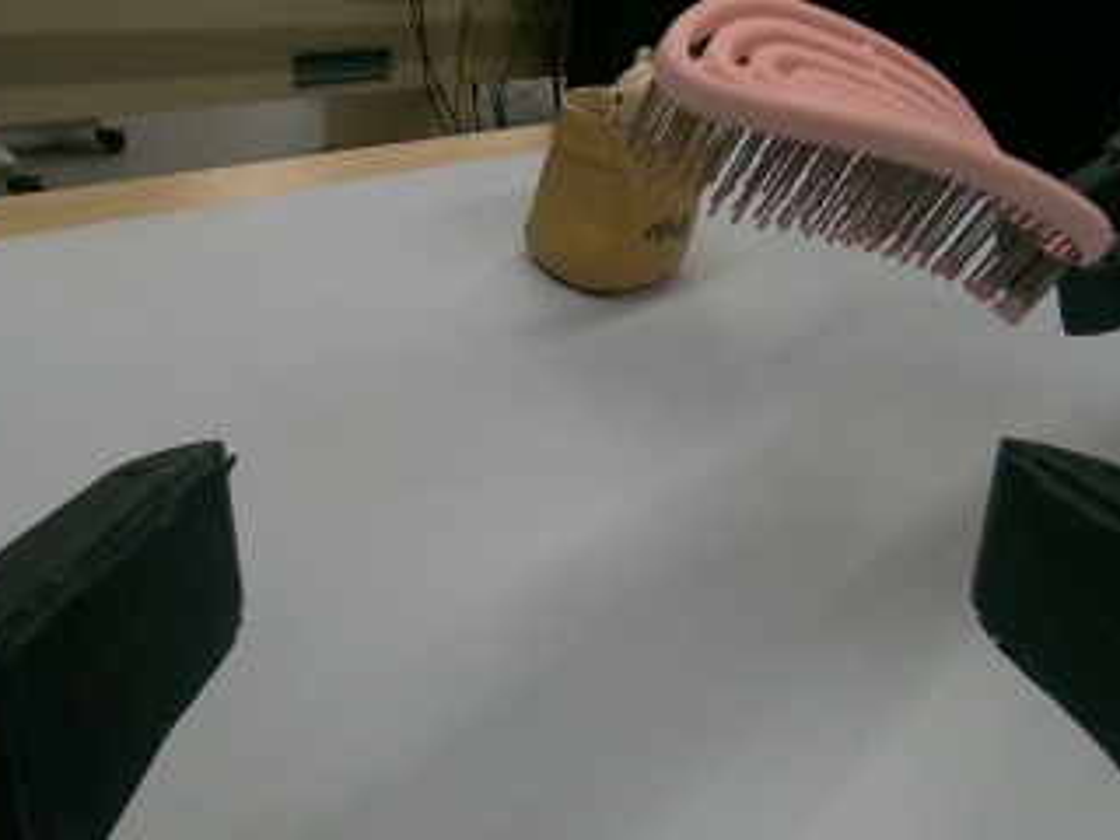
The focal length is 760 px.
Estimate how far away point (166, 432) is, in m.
0.25
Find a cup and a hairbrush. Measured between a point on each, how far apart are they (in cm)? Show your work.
Cup: at (614, 197), depth ≈ 33.5 cm
Hairbrush: at (848, 120), depth ≈ 13.8 cm
Gap across the image ≈ 4.8 cm
Depth gap = 33.5 - 13.8 = 19.7 cm
Distance = √(gap across the image² + depth gap²) = √(4.8² + 19.7²) = 20.3 cm
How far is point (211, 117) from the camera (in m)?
2.20
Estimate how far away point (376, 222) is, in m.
0.40
